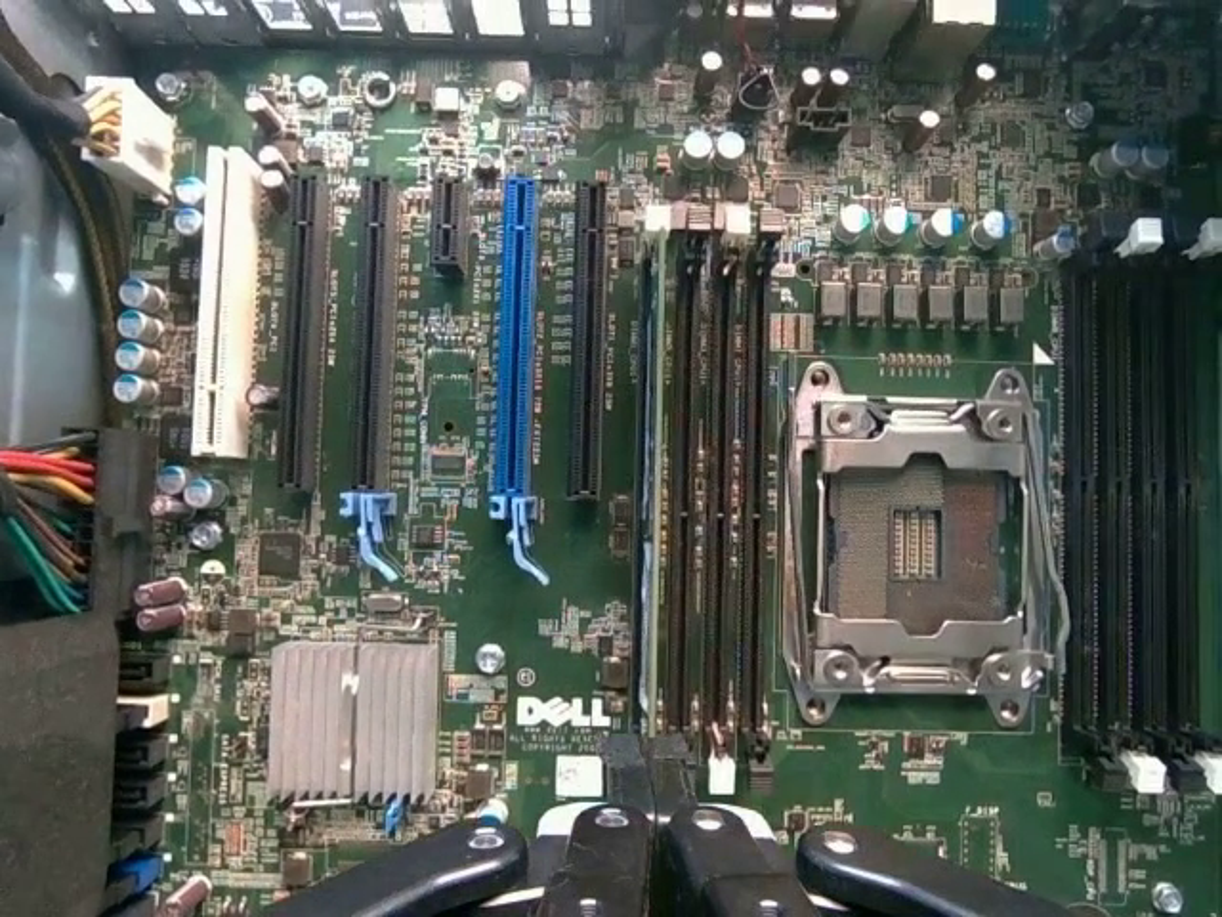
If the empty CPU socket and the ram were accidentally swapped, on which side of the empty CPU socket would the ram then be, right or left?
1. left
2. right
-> 2
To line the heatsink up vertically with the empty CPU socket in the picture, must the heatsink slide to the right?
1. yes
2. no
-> 1
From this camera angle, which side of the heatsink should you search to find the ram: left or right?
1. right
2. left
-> 1
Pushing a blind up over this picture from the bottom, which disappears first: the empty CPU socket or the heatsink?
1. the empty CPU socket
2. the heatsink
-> 2
